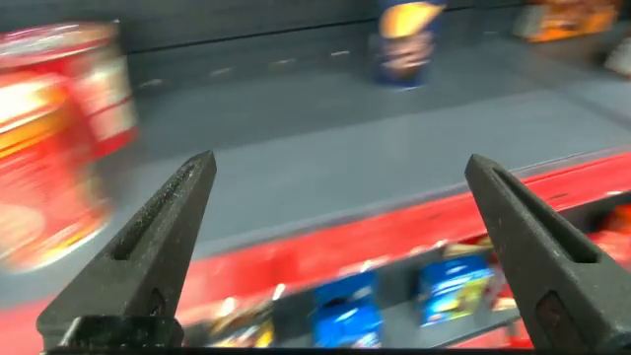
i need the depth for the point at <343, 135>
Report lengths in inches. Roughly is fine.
13 inches
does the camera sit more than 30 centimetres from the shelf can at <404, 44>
Yes
